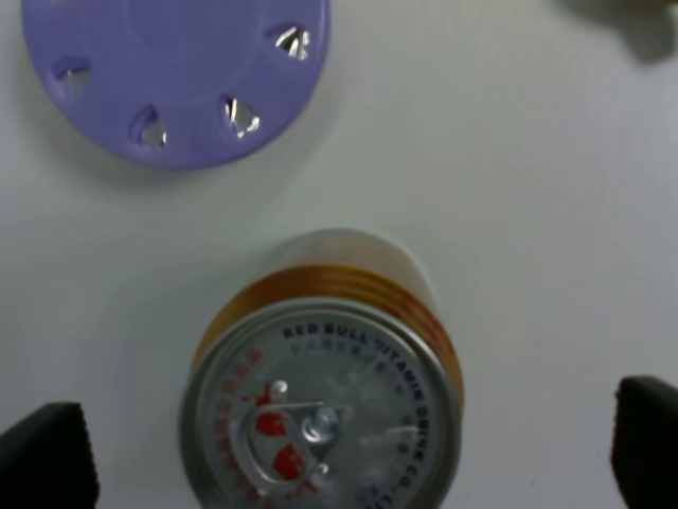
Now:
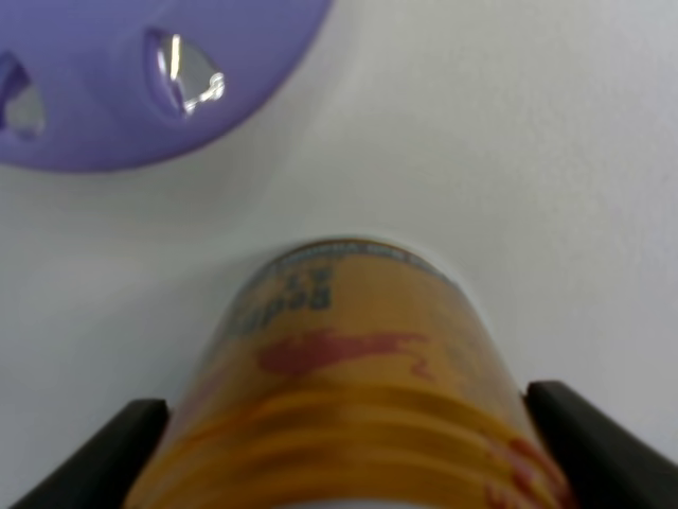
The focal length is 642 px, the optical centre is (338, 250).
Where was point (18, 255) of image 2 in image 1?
[115, 242]
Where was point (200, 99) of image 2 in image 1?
[246, 130]
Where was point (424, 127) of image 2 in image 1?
[378, 158]
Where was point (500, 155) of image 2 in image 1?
[427, 176]
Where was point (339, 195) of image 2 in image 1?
[325, 202]
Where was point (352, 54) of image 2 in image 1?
[333, 113]
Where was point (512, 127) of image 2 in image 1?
[433, 158]
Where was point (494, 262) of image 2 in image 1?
[426, 245]
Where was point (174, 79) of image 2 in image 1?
[232, 121]
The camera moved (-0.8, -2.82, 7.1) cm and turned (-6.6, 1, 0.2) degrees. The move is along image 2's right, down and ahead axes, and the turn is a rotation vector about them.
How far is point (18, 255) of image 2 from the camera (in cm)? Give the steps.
In image 1: (115, 242)
Lens distortion: small
Corrected for the turn = (115, 242) rotated by (6.6, -1, -0.2) degrees = (100, 168)
Parallax in y = 168 - 255 = -87 px
Pixels from centre = 168 - 250 = -82 px
Depth = (focal length * move down - pixels from centre * move ahead) / parallax = (642 * (-2.82) - (-82) * 7.1) / (-87) = (-1810.44 - (-582.2)) / (-87) = -1228.24 / (-87) = 14.1 cm
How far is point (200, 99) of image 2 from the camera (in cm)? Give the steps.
In image 1: (246, 130)
Lens distortion: small
Corrected for the turn = (246, 130) rotated by (6.6, -1, -0.2) degrees = (231, 51)
Parallax in y = 51 - 99 = -48 px
Pixels from centre = 51 - 250 = -199 px
Depth = (focal length * move down - pixels from centre * move ahead) / parallax = (642 * (-2.82) - (-199) * 7.1) / (-48) = (-1810.44 - (-1412.9)) / (-48) = -397.54 / (-48) = 8.3 cm
